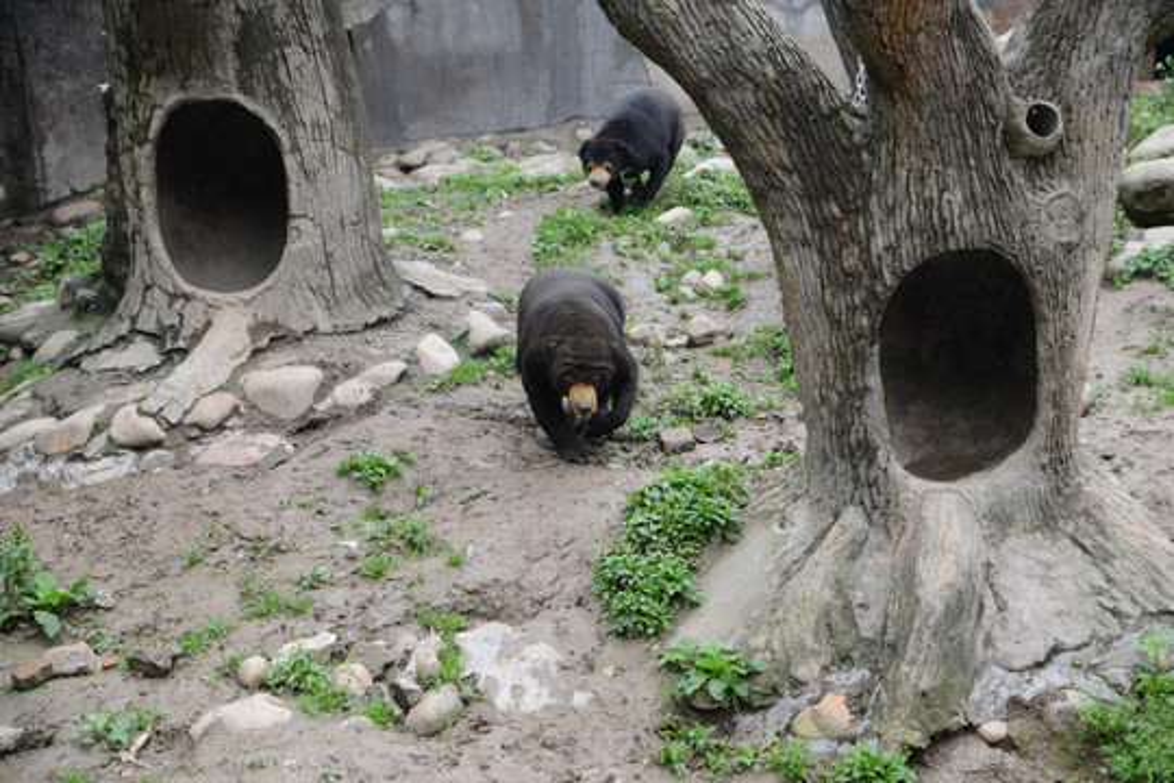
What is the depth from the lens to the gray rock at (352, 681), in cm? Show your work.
Edges: (330, 680), (373, 680)
Physical size across the view ≈ 16.1 cm
Size in pixels = 373 - 330 = 43 px
Focal length ≈ 1180 px
Depth = focal length · physical size / size in pixels = 1180 · 16.1 / 43 = 441.8 cm
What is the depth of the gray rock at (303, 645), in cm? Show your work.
Edges: (272, 661), (338, 638)
Physical size across the view ≈ 27.6 cm
Size in pixels = √((338 - 272)² + (661 - 638)²) = 70 px
Depth = focal length · physical size / size in pixels = 1180 · 27.6 / 70 = 465.3 cm
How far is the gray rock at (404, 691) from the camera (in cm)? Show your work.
Edges: (391, 678), (417, 703)
Physical size across the view ≈ 13.2 cm
Size in pixels = √((417 - 391)² + (703 - 678)²) = 36 px
Depth = focal length · physical size / size in pixels = 1180 · 13.2 / 36 = 432.7 cm
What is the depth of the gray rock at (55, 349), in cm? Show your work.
Edges: (34, 364), (75, 329)
Physical size across the view ≈ 34.4 cm
Size in pixels = √((75 - 34)² + (364 - 329)²) = 54 px
Depth = focal length · physical size / size in pixels = 1180 · 34.4 / 54 = 751.7 cm
